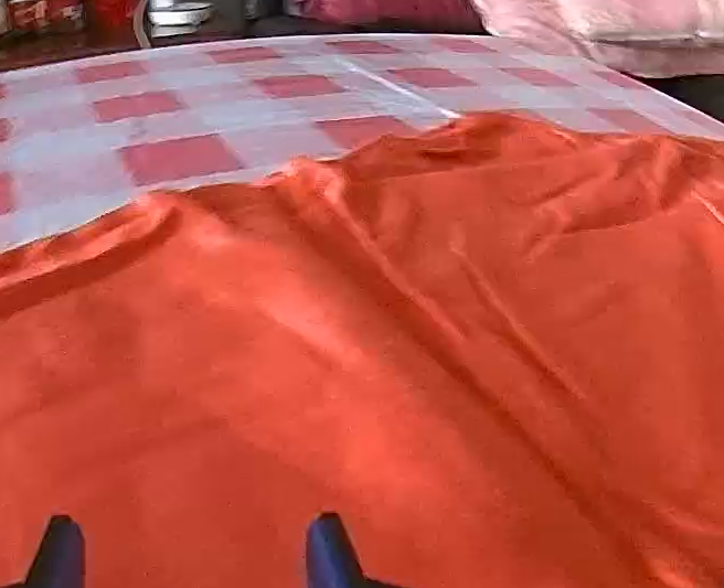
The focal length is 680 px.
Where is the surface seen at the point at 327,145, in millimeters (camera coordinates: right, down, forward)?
(-17, -80, 362)

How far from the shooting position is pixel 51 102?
422 millimetres

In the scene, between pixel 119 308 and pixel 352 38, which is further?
pixel 352 38

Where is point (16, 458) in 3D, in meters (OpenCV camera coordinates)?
(-0.083, 0.040, 0.147)

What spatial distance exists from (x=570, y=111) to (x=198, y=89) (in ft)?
0.871

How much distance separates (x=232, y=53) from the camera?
1.778 ft

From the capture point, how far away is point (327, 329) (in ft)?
0.650

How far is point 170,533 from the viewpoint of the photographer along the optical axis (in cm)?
13.5

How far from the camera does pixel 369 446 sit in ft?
0.533

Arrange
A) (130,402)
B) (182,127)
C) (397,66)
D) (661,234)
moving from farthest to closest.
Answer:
1. (397,66)
2. (182,127)
3. (661,234)
4. (130,402)

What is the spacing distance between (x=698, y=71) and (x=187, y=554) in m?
1.164

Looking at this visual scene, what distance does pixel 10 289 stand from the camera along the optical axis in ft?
0.671

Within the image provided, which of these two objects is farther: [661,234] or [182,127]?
[182,127]

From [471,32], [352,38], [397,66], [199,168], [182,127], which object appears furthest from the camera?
[471,32]

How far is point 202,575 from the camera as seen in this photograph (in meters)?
0.128

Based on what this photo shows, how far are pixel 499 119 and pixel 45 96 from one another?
0.311 metres

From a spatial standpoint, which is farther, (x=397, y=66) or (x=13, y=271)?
(x=397, y=66)

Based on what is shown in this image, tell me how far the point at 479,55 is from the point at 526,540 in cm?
53.3

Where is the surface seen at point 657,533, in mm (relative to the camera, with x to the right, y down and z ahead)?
(74, 54, 146)

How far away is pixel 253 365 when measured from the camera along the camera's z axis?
183 millimetres

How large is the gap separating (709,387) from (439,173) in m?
0.150

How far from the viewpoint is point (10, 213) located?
276 mm
